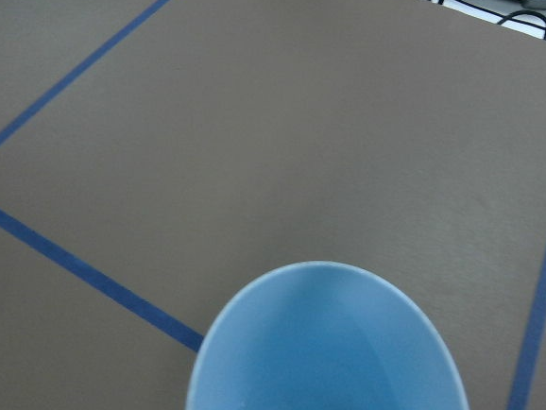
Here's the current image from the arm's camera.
Q1. Between the spot at pixel <394, 216> and the spot at pixel <89, 203>, what's the distance in inches? No need to be exact.
A1. 8 inches.

Q2. Looking at this photo, is the spot at pixel <222, 319> farther from the camera than the spot at pixel <232, 149>? (Y/N)
A2. N.

Q3. Based on this photo, what's the distance between the spot at pixel <222, 319> and the spot at pixel <232, 149> in inches? No need to be exact.
A3. 8 inches.

